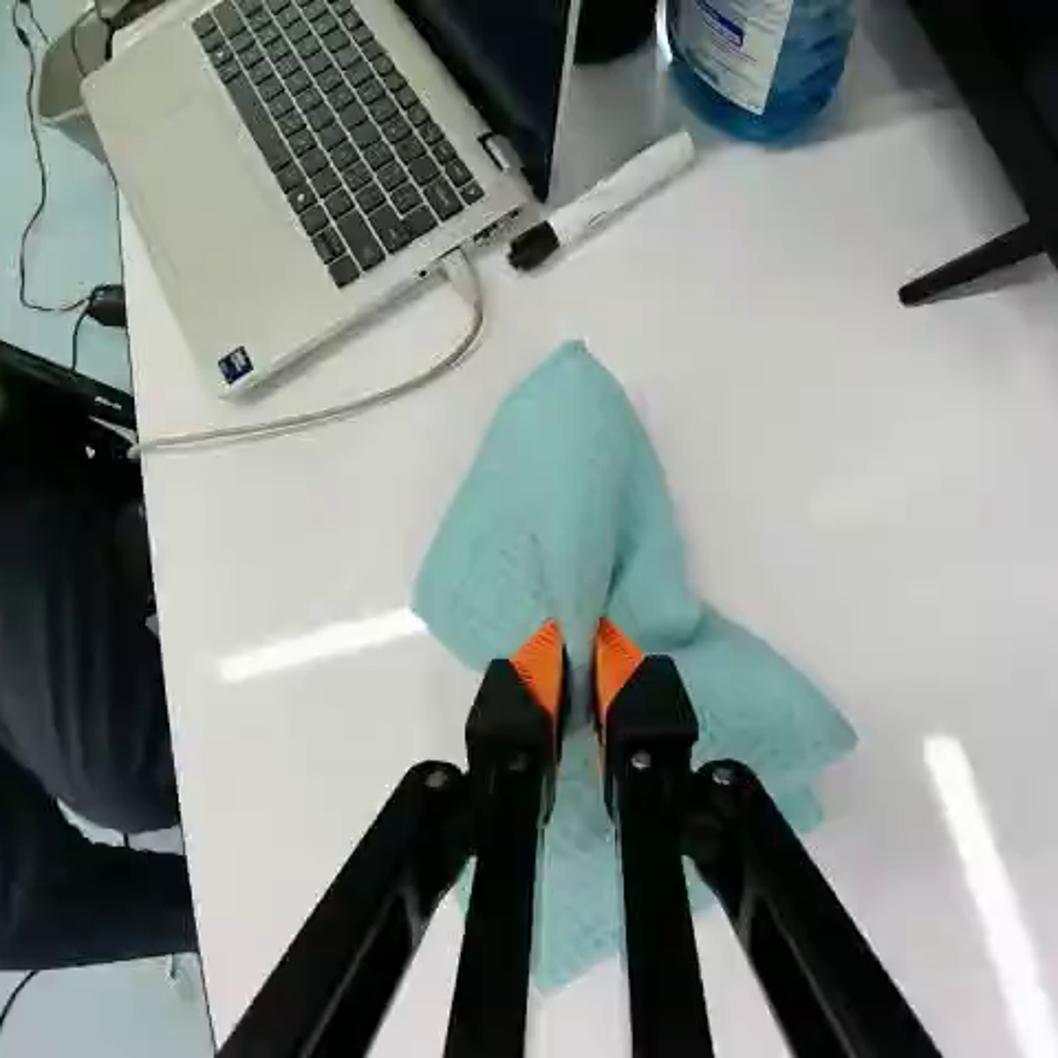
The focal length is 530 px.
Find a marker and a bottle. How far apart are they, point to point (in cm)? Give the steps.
Marker: at (664, 159), depth ≈ 28.7 cm
Bottle: at (757, 65), depth ≈ 25.5 cm
Difference in the image plane ≈ 4.8 cm
Depth difference = 28.7 - 25.5 = 3.2 cm
Total distance = √(difference in the image plane² + depth difference²) = √(4.8² + 3.2²) = 5.8 cm
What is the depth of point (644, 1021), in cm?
7.9
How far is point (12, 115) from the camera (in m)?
1.519
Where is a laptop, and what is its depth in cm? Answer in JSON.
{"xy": [305, 148], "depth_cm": 32.1}
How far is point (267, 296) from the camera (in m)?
0.306
